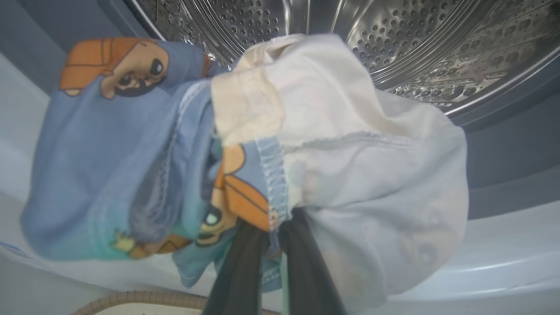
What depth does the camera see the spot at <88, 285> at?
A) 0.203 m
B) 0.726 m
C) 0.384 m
A) 0.203 m
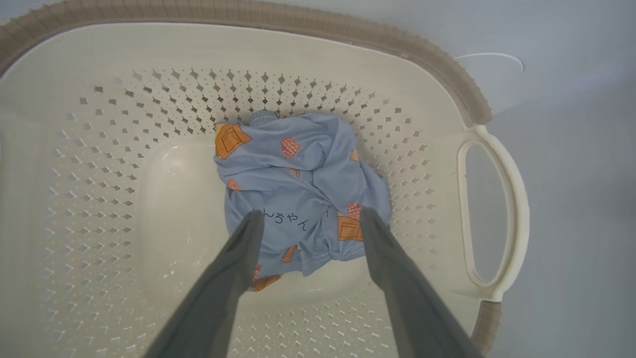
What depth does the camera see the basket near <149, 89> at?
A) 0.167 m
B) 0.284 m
A) 0.167 m
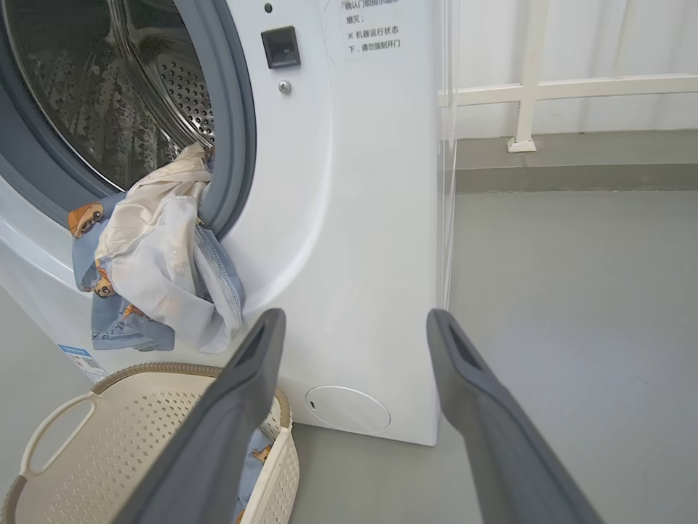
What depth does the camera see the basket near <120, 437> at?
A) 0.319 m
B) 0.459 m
B) 0.459 m
